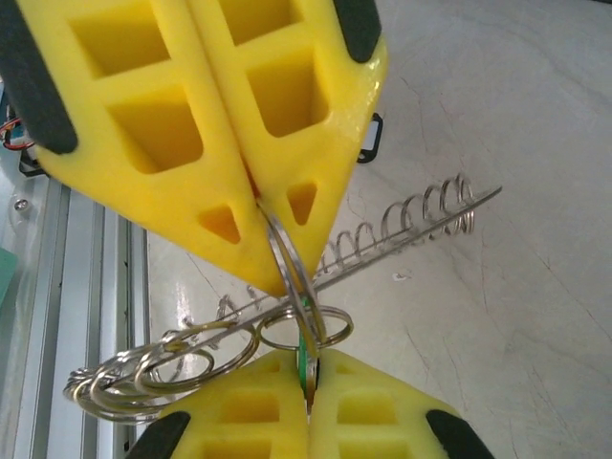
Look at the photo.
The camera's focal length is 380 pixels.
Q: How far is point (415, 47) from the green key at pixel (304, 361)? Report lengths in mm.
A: 345
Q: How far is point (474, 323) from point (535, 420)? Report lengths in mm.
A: 55
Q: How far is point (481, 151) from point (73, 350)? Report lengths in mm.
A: 314
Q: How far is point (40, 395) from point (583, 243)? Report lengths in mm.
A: 352
